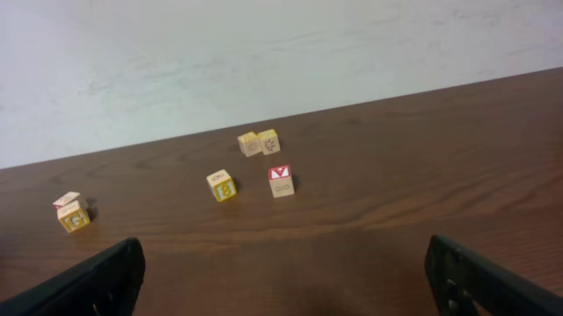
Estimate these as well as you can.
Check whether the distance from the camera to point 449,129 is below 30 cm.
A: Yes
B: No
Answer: B: No
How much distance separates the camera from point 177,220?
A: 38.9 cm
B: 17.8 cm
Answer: A: 38.9 cm
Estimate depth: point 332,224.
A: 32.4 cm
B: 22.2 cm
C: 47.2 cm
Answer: A: 32.4 cm
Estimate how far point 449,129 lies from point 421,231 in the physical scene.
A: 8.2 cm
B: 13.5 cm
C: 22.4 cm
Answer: C: 22.4 cm
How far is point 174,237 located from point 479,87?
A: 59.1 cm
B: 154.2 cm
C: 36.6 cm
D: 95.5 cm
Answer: A: 59.1 cm
